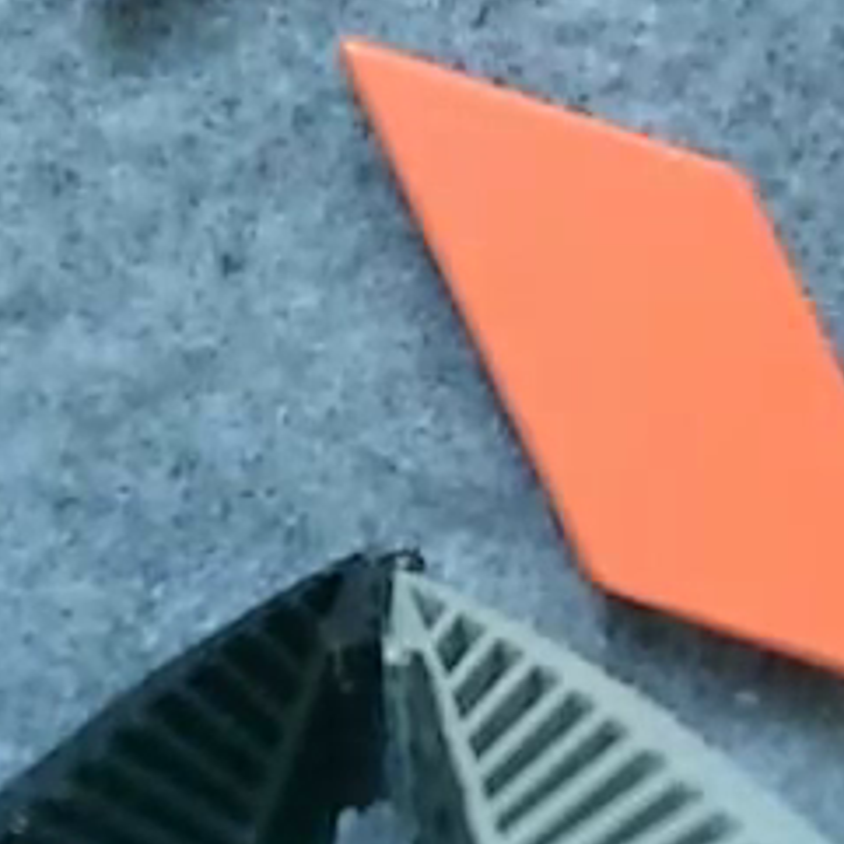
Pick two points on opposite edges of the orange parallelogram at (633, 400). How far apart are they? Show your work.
Physical size ≈ 2.5 cm
Opposite edges: (527, 453), (813, 311)
Size in pixels = √((813 − 527)² + (453 − 311)²) = 319 px
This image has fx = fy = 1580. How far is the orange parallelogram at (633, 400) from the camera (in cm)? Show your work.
Distance from the camera = focal length × physical size ÷ size in pixels = 1580 × 2.5 ÷ 319 = 12.4 cm
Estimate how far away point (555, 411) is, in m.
0.123
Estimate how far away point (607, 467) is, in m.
0.122
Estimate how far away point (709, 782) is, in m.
0.097
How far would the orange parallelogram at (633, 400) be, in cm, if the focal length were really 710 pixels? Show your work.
Distance from the camera = focal length × physical size ÷ size in pixels = 710 × 2.5 ÷ 319 = 5.6 cm
